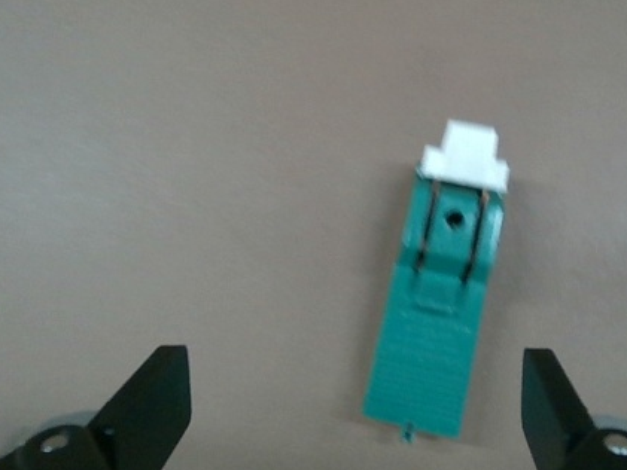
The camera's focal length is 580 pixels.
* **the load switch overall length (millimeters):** 141
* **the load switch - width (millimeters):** 43
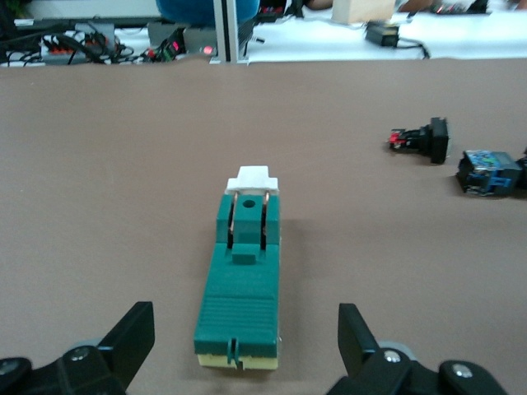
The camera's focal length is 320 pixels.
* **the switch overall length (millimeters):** 132
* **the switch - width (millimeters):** 43
